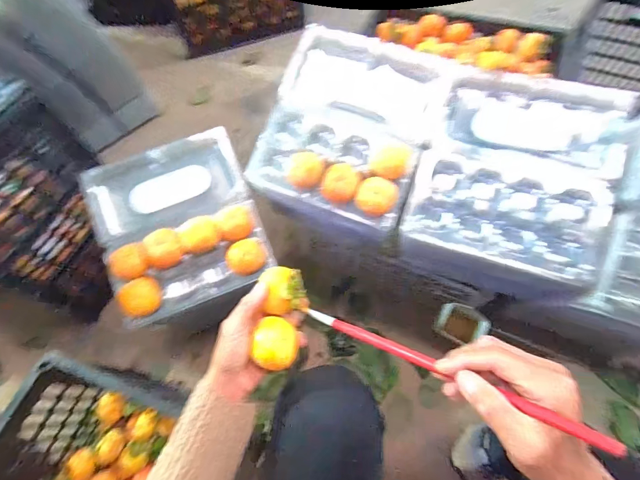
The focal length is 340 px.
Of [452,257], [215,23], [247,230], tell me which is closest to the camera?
[247,230]

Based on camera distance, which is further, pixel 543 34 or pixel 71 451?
pixel 543 34

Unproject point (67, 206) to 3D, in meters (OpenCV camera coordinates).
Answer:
(-0.526, -0.069, 0.697)

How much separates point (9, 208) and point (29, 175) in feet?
0.23

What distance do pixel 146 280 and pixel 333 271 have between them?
16.95 inches

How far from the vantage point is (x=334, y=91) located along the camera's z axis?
59.9cm

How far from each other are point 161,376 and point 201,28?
1.17 m

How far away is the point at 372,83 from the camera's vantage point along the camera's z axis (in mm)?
592

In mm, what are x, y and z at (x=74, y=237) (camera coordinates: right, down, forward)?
(-534, -6, 729)

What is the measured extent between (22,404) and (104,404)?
0.492 ft

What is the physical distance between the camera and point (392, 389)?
0.77m

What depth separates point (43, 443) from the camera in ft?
1.91

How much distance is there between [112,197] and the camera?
635mm

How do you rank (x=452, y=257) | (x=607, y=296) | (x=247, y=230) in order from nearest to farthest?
(x=607, y=296) → (x=247, y=230) → (x=452, y=257)

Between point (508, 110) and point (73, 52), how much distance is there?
1099 millimetres

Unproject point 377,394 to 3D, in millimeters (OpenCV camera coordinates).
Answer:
(125, 334, 722)

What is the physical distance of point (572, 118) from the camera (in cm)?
52.4

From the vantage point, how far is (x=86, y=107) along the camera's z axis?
0.99 meters

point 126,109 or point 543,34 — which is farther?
point 126,109

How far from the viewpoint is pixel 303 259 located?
0.84 metres

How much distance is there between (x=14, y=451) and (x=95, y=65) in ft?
3.16

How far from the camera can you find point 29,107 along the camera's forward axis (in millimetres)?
592

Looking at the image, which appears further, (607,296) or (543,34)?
(543,34)
